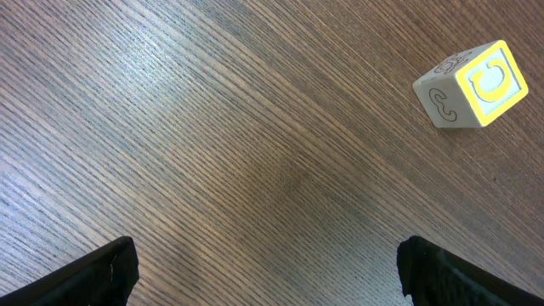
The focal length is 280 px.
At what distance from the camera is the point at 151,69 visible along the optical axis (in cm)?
13.6

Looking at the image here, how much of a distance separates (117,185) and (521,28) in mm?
247

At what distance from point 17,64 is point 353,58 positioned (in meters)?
0.17

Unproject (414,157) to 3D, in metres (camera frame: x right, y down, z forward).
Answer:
(0.082, 0.002, 0.160)

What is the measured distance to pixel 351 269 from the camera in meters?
0.16

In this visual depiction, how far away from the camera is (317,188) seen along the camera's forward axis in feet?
0.50

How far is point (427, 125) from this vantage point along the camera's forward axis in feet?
0.53

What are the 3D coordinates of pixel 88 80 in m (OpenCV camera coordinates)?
(-0.090, -0.036, 0.133)

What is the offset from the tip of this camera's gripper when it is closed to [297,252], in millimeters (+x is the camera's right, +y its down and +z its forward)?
(15, 22, 58)

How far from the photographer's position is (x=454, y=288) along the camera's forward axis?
0.232 feet

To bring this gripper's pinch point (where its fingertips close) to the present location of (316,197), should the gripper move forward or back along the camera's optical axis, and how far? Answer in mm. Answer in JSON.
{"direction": "forward", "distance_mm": 58}

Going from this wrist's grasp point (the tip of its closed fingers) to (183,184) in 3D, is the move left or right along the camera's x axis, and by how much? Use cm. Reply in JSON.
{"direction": "left", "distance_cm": 4.6}

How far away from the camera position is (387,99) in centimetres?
15.5

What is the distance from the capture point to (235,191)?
5.76 inches

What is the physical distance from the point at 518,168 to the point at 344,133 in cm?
11.7

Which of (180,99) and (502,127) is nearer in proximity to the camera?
(180,99)

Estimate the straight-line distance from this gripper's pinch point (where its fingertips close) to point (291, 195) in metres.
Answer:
0.06

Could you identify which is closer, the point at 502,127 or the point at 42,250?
the point at 42,250

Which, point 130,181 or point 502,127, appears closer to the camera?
point 130,181

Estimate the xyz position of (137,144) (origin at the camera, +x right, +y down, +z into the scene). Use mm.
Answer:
(-68, -5, 138)

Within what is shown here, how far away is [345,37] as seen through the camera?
15.0cm

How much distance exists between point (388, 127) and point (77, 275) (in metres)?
0.15

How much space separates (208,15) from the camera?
13.9cm

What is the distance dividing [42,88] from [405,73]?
0.19 m
